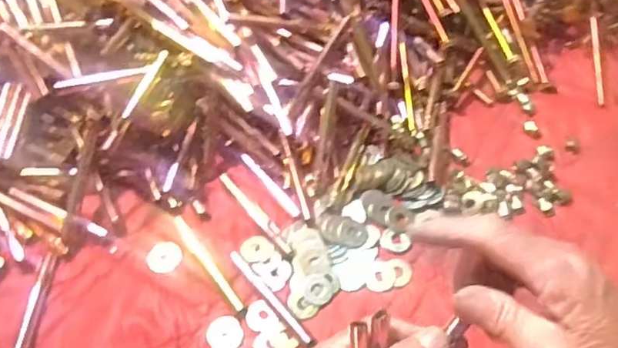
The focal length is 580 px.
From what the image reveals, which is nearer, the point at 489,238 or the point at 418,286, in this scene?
the point at 489,238

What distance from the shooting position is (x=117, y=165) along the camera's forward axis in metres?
0.47

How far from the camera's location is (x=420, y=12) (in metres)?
0.51

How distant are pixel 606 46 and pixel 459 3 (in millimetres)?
151

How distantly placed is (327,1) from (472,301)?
0.960 feet

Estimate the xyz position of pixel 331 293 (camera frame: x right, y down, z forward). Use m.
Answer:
(0.016, 0.085, 0.412)

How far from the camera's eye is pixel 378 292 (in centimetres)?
41.1

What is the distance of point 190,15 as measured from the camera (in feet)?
1.58

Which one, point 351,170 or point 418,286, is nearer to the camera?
point 418,286

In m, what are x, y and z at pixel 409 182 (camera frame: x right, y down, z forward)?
(0.080, 0.007, 0.455)

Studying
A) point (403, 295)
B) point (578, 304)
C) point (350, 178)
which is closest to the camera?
point (578, 304)

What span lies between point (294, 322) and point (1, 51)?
0.32 metres

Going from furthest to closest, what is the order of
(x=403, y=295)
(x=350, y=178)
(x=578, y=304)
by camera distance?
(x=350, y=178) → (x=403, y=295) → (x=578, y=304)

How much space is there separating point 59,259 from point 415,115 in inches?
12.02

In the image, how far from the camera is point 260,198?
46.8 cm

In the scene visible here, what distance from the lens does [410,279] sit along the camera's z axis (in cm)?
41.7

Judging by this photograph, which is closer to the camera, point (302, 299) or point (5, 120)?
point (302, 299)

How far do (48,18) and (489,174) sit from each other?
383 millimetres

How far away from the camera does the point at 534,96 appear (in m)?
0.51

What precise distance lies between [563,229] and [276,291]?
220mm

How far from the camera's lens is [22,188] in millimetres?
471

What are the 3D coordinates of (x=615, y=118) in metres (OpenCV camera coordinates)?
(0.261, -0.048, 0.483)

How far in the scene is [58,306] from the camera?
43.0cm
